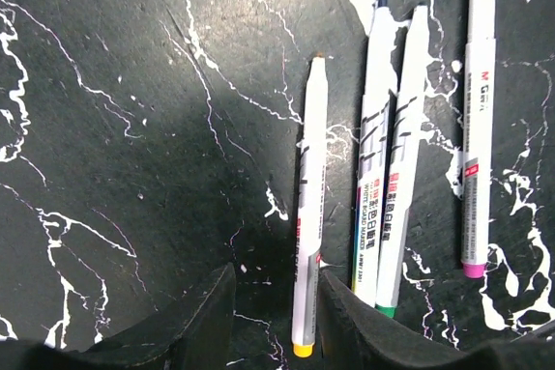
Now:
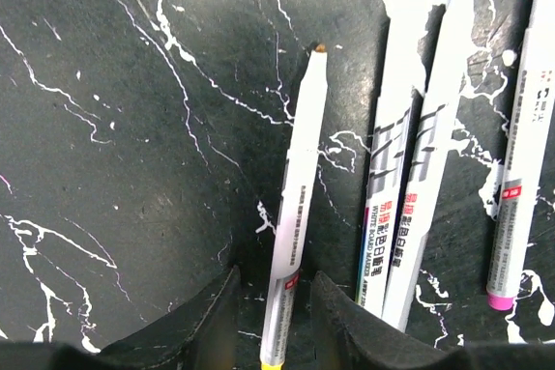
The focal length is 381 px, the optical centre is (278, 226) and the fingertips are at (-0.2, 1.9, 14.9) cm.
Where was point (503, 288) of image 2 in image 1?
[475, 256]
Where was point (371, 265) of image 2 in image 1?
[366, 238]
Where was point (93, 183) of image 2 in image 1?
[122, 174]
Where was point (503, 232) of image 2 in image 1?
[469, 205]
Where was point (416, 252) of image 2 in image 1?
[401, 227]
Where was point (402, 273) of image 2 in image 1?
[391, 248]
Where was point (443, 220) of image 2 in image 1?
[420, 201]
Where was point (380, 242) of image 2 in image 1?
[372, 217]
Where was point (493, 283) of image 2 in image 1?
[466, 253]
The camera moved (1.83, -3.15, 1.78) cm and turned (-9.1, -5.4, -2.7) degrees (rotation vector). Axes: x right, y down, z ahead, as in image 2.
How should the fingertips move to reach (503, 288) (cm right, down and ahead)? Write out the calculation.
Match in image 1: (475, 256)
Lens distortion: small
Corrected for the turn = (475, 256) rotated by (9.1, 5.4, 2.7) degrees = (522, 206)
Disparity in y = 206 - 288 = -82 px
Pixels from centre = 206 - 226 = -20 px
Depth = (focal length * move down - pixels from centre * move ahead) / disparity = (381 * (-3.15) - (-20) * 1.78) / (-82) = (-1200.15 - (-35.6)) / (-82) = -1164.55 / (-82) = 14.2 cm
Right of the camera = (x - centre x) * depth / focal length = (503 - 278) * 14.2 / 381 = 8.4 cm
Down from the camera = (y - centre y) * depth / focal length = (288 - 226) * 14.2 / 381 = 2.3 cm
Offset = (right, down, depth) - fingertips = (8.4, 2.3, 14.2) - (-0.2, 1.9, 14.9) = (8.6, 0.4, -0.7) cm
Is that point where the fingertips would close? no
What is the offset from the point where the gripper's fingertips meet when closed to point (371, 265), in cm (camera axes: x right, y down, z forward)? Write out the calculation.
Match in image 1: (366, 238)
Lens distortion: small
Corrected for the turn = (366, 238) rotated by (9.1, 5.4, 2.7) degrees = (406, 182)
Disparity in y = 182 - 265 = -83 px
Pixels from centre = 182 - 226 = -44 px
Depth = (focal length * move down - pixels from centre * move ahead) / disparity = (381 * (-3.15) - (-44) * 1.78) / (-83) = (-1200.15 - (-78.32)) / (-83) = -1121.83 / (-83) = 13.5 cm
Right of the camera = (x - centre x) * depth / focal length = (371 - 278) * 13.5 / 381 = 3.3 cm
Down from the camera = (y - centre y) * depth / focal length = (265 - 226) * 13.5 / 381 = 1.4 cm
Offset = (right, down, depth) - fingertips = (3.3, 1.4, 13.5) - (-0.2, 1.9, 14.9) = (3.5, -0.5, -1.4) cm
Is that point where the fingertips would close? maybe
